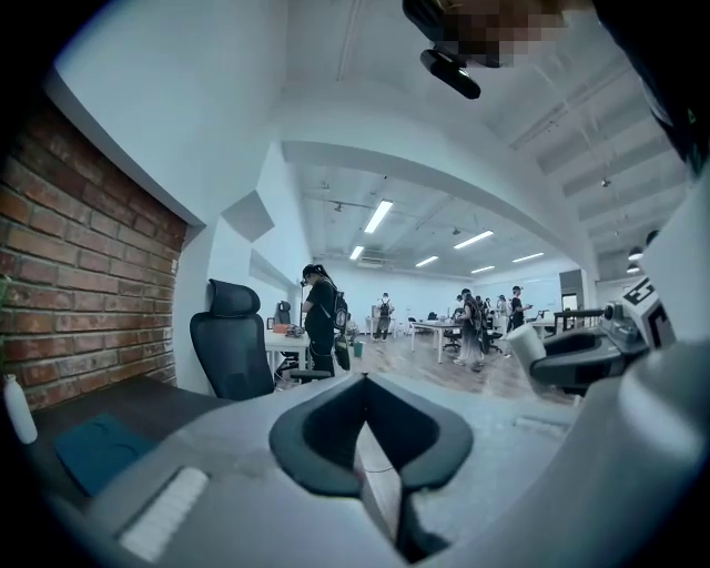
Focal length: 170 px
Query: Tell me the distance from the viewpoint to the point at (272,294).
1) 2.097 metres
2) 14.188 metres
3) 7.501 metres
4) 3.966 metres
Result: 1
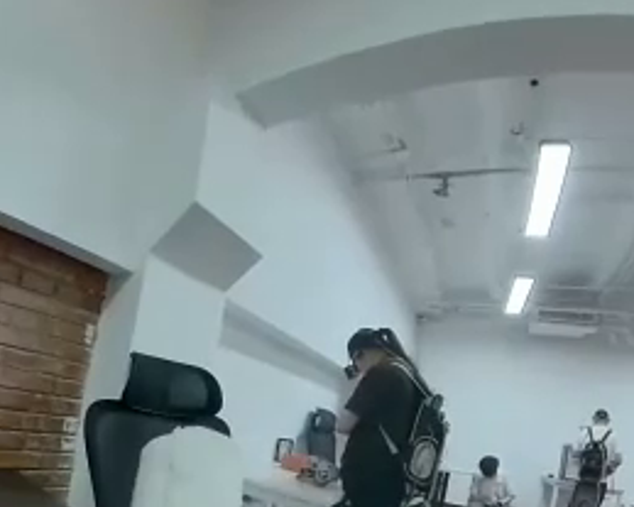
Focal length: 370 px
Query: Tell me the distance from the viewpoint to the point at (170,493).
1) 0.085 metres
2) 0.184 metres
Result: 1
